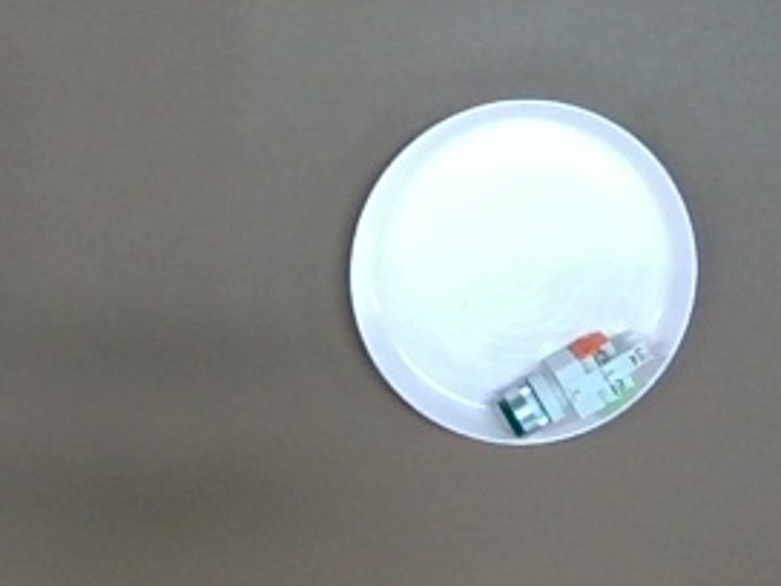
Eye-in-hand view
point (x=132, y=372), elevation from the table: 0.0 centimetres
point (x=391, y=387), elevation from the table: 1.6 centimetres
